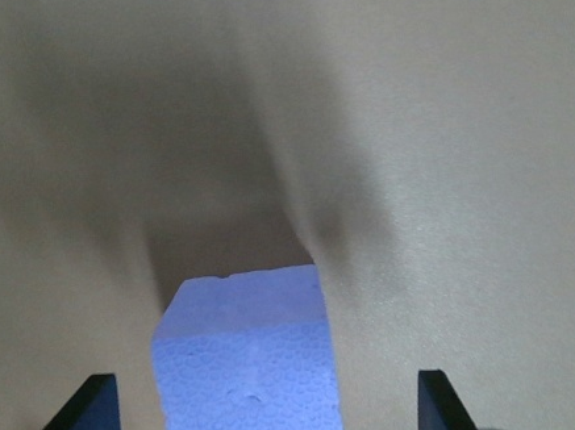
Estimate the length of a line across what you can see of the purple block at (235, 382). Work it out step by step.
Physical size ≈ 5.6 cm
Endpoints: (161, 393), (334, 368)
Apparent size = √((334 - 161)² + (393 - 368)²) = 175 px
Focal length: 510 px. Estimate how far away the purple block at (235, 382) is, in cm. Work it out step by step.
Distance = focal length × physical size / apparent size = 510 × 5.6 / 175 = 16.3 cm
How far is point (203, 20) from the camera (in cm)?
20.3
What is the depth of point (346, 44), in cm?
20.5
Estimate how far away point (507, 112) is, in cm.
20.9
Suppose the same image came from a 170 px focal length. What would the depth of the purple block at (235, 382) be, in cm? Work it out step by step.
Distance = focal length × physical size / apparent size = 170 × 5.6 / 175 = 5.4 cm
